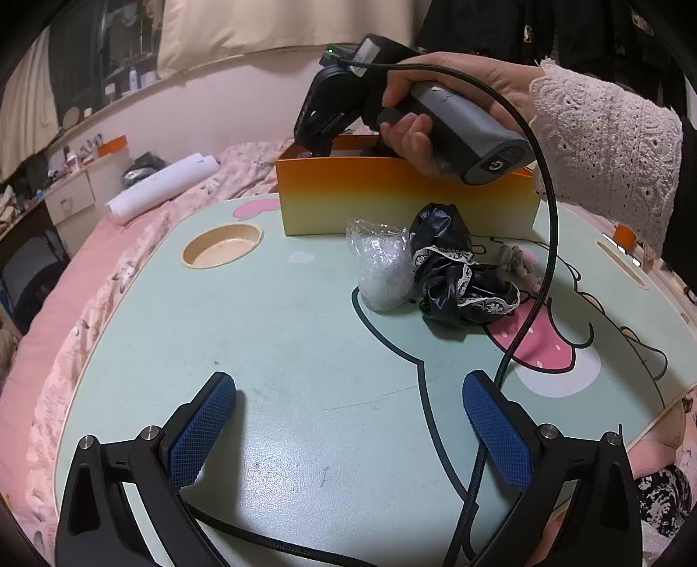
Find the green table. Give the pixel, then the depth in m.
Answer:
(284, 349), 0.130 m

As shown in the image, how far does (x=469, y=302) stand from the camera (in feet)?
0.416

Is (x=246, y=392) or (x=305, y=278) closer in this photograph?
(x=246, y=392)

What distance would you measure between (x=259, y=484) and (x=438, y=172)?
0.169 metres

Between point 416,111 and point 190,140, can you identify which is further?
point 190,140

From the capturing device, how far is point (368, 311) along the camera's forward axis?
15.1 centimetres

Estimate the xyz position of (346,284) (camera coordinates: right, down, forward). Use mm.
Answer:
(-1, 1, 170)

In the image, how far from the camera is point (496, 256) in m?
0.199

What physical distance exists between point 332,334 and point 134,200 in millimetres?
1097

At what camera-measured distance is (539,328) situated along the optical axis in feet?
0.452

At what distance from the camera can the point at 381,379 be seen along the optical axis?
4.58 inches

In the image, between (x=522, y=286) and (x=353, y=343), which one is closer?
(x=353, y=343)

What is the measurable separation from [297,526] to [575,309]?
219 mm

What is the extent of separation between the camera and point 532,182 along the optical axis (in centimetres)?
18.9

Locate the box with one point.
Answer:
(406, 200)

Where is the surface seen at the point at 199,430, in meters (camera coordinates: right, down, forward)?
(-0.051, 0.049, 0.071)

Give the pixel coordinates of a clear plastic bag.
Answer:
(384, 271)

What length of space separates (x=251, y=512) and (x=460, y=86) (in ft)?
0.695

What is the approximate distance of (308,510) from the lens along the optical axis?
7.0cm

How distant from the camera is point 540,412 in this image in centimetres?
9.4
